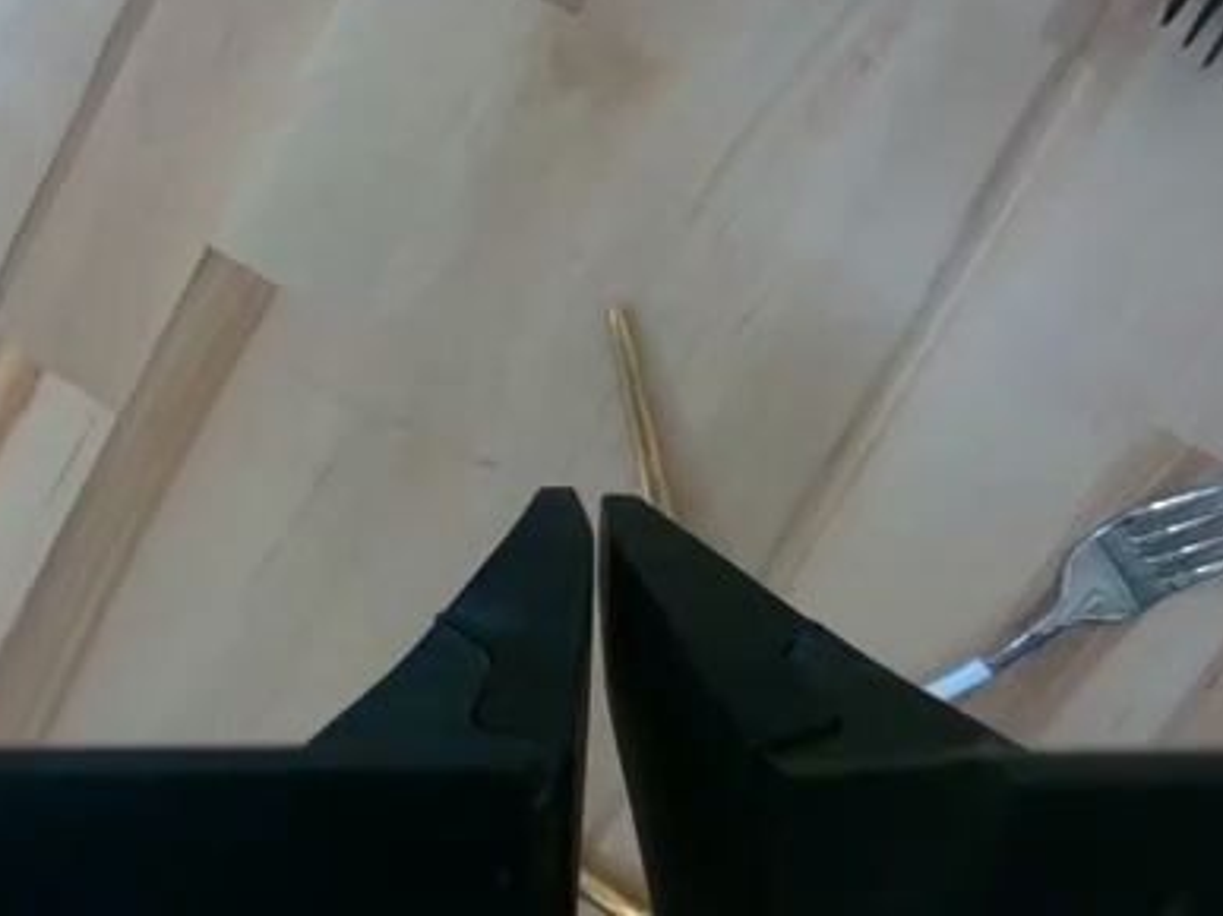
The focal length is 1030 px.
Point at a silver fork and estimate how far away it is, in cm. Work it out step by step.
Position in the image: (1151, 548)
Endpoints: (1097, 530), (1135, 613)
Apparent span = √((1135 − 1097)² + (613 − 530)²) = 91 px
Real span ≈ 2.2 cm
Distance = focal length × real span ÷ apparent span = 1030 × 2.2 ÷ 91 = 24.9 cm
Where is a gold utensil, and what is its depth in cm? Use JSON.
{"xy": [639, 412], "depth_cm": 25.4}
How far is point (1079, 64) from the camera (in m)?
0.235
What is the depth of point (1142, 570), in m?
0.239
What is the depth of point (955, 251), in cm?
24.1
